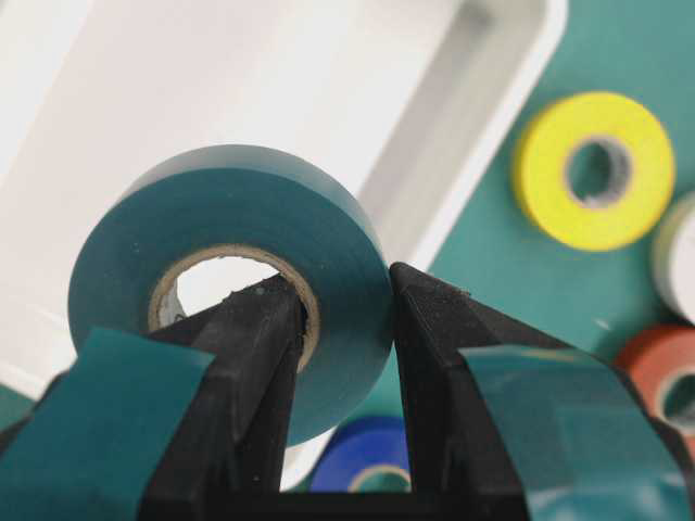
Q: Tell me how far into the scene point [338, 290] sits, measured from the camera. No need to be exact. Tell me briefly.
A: The distance between the lens and point [338, 290] is 0.15 m.
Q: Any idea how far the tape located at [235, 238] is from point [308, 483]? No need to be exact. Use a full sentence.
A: The segment joining the tape located at [235, 238] and point [308, 483] has a length of 0.26 m.
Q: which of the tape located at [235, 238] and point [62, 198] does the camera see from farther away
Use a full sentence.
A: Of the tape located at [235, 238] and point [62, 198], the one with the larger depth is point [62, 198].
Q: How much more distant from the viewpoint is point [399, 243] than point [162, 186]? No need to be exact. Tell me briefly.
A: The extra depth of point [399, 243] over point [162, 186] is 0.21 m.
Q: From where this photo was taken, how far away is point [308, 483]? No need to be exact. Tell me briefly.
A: Point [308, 483] sits 0.36 m from the camera.
